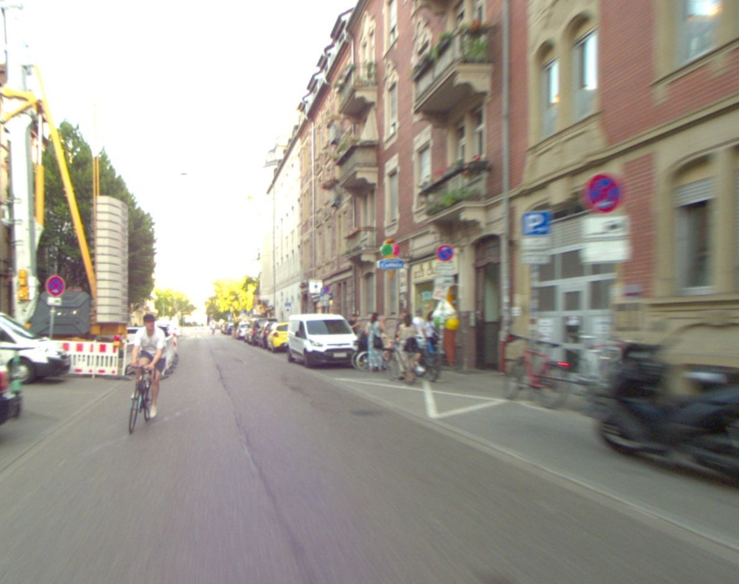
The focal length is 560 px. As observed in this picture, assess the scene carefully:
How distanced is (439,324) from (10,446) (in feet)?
40.4

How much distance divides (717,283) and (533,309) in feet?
16.2

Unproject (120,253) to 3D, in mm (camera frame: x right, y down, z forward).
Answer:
(-8178, -1309, 17212)

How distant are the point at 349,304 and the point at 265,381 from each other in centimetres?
1383

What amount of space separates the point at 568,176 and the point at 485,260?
4145 mm

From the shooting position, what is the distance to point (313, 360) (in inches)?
710

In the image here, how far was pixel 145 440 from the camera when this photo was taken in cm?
747

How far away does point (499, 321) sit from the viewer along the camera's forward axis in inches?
693

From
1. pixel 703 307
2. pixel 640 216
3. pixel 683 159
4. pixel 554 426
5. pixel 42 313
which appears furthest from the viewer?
pixel 42 313

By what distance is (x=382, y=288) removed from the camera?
2459cm

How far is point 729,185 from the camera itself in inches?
388

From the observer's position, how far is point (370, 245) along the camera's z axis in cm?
2635

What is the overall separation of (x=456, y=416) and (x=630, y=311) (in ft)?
12.4

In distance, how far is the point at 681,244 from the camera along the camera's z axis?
10.9 meters

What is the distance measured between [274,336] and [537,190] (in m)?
16.5

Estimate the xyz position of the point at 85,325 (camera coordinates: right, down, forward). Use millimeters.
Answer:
(-9222, 1046, 16625)

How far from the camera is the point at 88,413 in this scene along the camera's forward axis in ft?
31.3

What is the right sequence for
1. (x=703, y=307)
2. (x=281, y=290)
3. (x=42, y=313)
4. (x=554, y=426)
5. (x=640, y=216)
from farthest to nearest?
(x=281, y=290)
(x=42, y=313)
(x=640, y=216)
(x=703, y=307)
(x=554, y=426)

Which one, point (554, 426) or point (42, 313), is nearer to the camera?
point (554, 426)

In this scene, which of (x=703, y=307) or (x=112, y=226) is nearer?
(x=703, y=307)

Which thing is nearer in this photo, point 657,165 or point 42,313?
point 657,165

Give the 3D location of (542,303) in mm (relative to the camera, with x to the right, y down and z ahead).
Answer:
(3746, 325, 14906)

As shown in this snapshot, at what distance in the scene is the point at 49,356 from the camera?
1244cm
